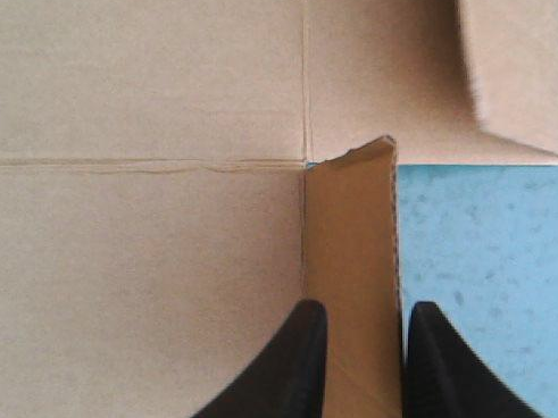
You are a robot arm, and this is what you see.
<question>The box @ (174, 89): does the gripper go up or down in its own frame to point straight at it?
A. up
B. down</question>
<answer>A</answer>
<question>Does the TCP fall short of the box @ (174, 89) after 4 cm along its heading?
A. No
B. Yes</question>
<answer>B</answer>
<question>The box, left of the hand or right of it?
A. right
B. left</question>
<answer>B</answer>
